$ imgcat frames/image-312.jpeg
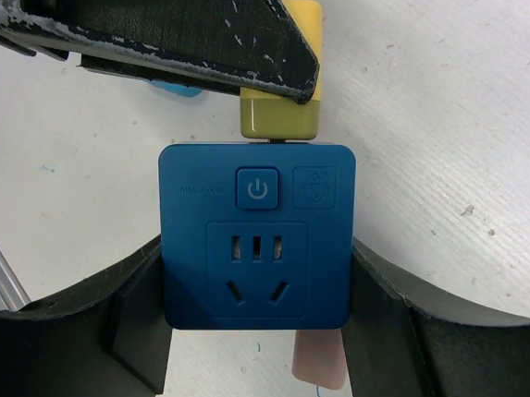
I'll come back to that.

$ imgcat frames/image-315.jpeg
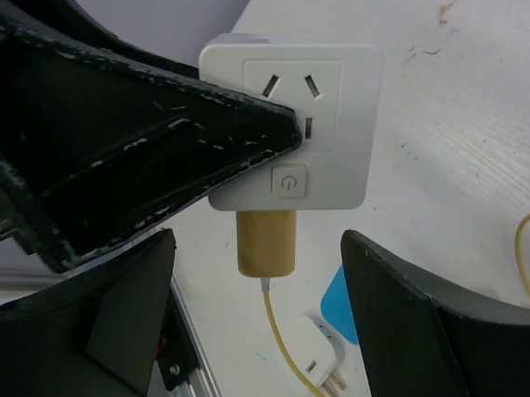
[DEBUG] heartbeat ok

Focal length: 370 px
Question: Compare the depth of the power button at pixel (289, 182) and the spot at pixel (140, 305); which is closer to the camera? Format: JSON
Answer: {"estimate": "spot at pixel (140, 305)"}

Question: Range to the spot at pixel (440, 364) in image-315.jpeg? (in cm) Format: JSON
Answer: {"estimate_cm": 6.7}

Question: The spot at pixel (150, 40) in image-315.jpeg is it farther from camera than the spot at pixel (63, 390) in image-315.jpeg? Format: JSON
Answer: {"estimate": true}

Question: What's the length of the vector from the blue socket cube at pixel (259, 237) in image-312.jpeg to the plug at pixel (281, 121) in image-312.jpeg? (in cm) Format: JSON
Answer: {"estimate_cm": 3.8}

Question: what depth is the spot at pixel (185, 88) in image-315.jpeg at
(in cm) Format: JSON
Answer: {"estimate_cm": 10.4}

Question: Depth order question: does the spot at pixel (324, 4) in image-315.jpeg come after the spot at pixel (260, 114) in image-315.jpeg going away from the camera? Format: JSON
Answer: {"estimate": true}

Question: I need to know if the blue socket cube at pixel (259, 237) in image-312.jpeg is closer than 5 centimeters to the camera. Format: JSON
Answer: {"estimate": false}

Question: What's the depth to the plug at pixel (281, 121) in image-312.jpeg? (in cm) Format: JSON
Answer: {"estimate_cm": 11.7}

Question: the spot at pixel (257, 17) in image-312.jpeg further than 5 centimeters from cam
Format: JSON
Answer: {"estimate": true}

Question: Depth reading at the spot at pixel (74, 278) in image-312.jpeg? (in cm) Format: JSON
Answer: {"estimate_cm": 27.1}

